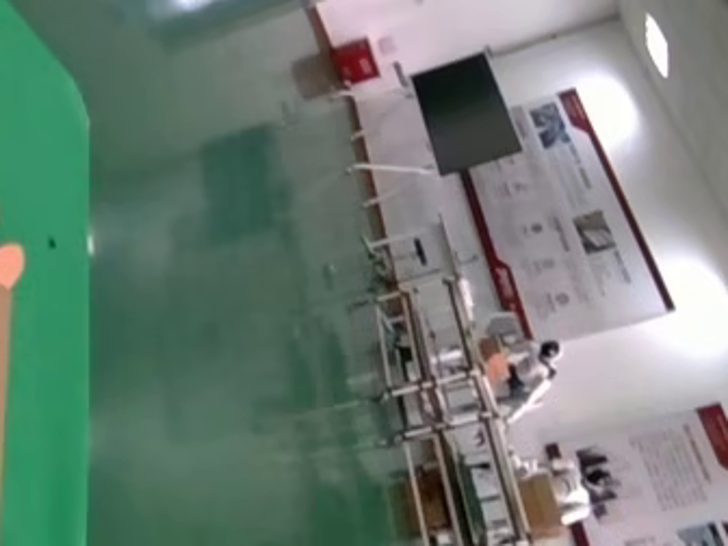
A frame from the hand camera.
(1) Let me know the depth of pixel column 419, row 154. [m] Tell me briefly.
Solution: Pixel column 419, row 154 lies at roughly 6.370 metres from the camera.
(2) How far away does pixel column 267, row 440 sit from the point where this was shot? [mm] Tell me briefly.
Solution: Along the camera's viewing axis, pixel column 267, row 440 is 3450 millimetres out.
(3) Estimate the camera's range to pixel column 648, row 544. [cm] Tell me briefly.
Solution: Pixel column 648, row 544 has a depth from the camera of 557.6 centimetres.
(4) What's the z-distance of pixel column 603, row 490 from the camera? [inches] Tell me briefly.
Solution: Pixel column 603, row 490 sits 224.6 inches from the camera.
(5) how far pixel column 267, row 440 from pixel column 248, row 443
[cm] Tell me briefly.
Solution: From pixel column 267, row 440 to pixel column 248, row 443 it is 20.2 centimetres.
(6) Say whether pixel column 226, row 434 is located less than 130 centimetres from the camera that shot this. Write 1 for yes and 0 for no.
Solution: 0
